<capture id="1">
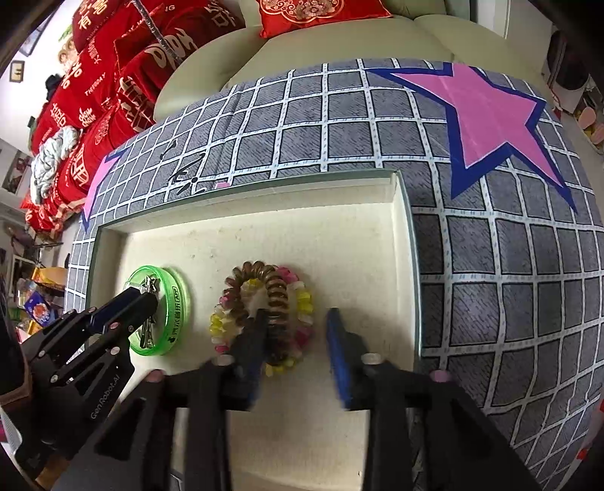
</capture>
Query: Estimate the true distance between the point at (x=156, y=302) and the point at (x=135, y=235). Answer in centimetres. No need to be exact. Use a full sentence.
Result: The direct distance between the point at (x=156, y=302) and the point at (x=135, y=235) works out to 9 centimetres.
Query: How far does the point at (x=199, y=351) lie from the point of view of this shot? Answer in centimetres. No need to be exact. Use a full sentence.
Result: Relative to the camera, the point at (x=199, y=351) sits at a depth of 15 centimetres.
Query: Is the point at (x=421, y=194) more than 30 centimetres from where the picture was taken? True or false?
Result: False.
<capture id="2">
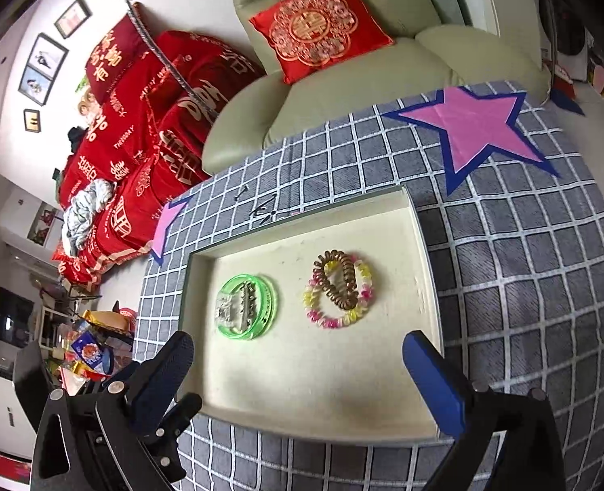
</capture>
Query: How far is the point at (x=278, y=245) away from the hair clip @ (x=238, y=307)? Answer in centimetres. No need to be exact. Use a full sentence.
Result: Between the point at (x=278, y=245) and the hair clip @ (x=238, y=307), the distance is 9 centimetres.
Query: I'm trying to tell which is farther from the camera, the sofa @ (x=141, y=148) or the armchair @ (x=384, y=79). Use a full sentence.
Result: Between the sofa @ (x=141, y=148) and the armchair @ (x=384, y=79), the greater distance from the camera belongs to the sofa.
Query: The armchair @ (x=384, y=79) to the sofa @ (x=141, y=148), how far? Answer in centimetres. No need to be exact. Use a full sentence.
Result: The 3D distance between the armchair @ (x=384, y=79) and the sofa @ (x=141, y=148) comes to 153 centimetres.
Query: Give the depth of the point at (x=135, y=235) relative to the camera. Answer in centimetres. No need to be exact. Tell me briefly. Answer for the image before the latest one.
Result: The depth of the point at (x=135, y=235) is 20 centimetres.
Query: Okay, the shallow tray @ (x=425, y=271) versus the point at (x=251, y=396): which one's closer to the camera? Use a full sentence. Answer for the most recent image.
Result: Out of the shallow tray @ (x=425, y=271) and the point at (x=251, y=396), closest to the camera is the shallow tray @ (x=425, y=271).
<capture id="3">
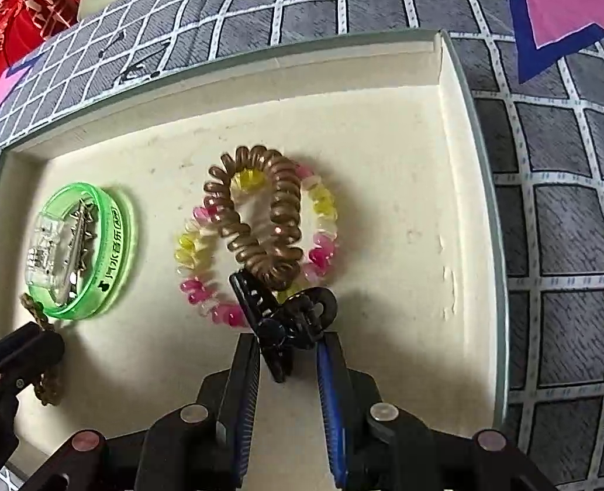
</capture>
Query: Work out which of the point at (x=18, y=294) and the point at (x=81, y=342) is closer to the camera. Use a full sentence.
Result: The point at (x=18, y=294) and the point at (x=81, y=342) differ in depth, and the closer of them is the point at (x=81, y=342).
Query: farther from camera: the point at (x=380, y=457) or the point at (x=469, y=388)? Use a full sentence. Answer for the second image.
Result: From the camera's viewpoint, the farther of the point at (x=380, y=457) and the point at (x=469, y=388) is the point at (x=380, y=457).
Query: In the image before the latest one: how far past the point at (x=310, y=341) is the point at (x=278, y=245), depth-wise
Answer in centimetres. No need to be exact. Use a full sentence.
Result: From the camera, the point at (x=278, y=245) is more distant than the point at (x=310, y=341) by 7 centimetres.
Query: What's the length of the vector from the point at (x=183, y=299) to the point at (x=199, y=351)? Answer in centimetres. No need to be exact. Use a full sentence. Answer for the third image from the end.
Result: The 3D distance between the point at (x=183, y=299) and the point at (x=199, y=351) comes to 4 centimetres.
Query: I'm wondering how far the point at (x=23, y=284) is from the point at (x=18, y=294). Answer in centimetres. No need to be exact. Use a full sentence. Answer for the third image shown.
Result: The real-world distance between the point at (x=18, y=294) and the point at (x=23, y=284) is approximately 1 centimetre.
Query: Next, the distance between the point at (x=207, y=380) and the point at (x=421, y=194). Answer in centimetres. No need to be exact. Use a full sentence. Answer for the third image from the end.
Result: distance from the point at (x=207, y=380) to the point at (x=421, y=194) is roughly 15 centimetres
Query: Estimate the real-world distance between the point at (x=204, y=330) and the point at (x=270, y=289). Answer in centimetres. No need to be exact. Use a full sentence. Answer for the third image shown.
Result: From the point at (x=204, y=330) to the point at (x=270, y=289) it is 4 centimetres.
